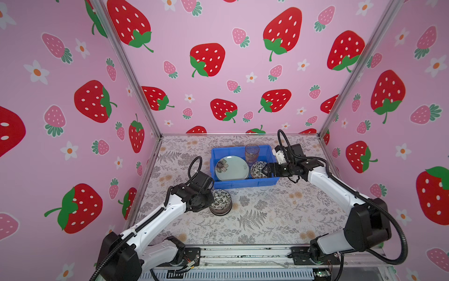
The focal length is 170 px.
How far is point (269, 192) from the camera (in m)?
0.957
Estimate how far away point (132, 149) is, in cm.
95.6
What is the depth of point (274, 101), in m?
1.078
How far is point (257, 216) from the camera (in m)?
0.874
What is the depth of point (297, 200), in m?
0.929
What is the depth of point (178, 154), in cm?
113.7
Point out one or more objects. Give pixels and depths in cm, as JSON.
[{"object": "pink transparent cup", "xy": [251, 150], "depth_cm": 102.8}, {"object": "green flower plate", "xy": [230, 168], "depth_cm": 102.4}, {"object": "green lit circuit board", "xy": [316, 271], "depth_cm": 72.7}]
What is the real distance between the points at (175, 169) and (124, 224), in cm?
38.3
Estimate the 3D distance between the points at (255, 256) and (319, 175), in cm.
48.3
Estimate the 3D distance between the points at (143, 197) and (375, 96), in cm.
128.4
